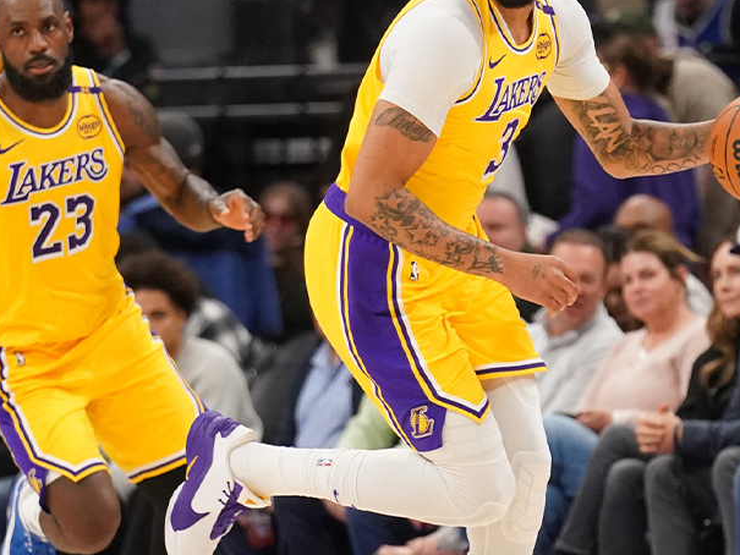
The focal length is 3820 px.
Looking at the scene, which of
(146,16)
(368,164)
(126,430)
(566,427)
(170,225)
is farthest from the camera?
(146,16)

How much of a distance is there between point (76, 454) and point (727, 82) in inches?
273

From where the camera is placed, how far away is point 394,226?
1064 centimetres

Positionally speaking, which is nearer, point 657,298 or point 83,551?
point 83,551

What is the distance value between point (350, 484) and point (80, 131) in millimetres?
1998

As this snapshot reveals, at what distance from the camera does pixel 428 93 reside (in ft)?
34.9

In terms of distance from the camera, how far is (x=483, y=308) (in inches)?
450

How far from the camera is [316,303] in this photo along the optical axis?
11.6m

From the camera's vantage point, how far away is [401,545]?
1588 centimetres

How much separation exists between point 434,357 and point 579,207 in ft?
24.8

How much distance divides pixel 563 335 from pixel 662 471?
212 centimetres

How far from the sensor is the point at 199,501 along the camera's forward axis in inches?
476

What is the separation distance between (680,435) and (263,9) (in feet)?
28.9

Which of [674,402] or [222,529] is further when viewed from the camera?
[674,402]

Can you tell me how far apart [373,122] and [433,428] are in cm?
98

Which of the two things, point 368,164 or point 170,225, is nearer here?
point 368,164

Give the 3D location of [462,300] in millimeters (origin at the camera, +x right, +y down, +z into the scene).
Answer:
(277, 67, 11374)

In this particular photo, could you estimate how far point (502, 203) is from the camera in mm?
17152

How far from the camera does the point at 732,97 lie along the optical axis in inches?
739

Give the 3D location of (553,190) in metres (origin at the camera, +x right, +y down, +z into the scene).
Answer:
(0.95, -0.45, 19.81)

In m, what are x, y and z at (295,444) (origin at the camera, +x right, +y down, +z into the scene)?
(-0.33, 0.74, 16.94)

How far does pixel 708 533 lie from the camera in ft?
49.9

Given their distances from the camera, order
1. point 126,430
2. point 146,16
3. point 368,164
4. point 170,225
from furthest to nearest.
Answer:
point 146,16
point 170,225
point 126,430
point 368,164
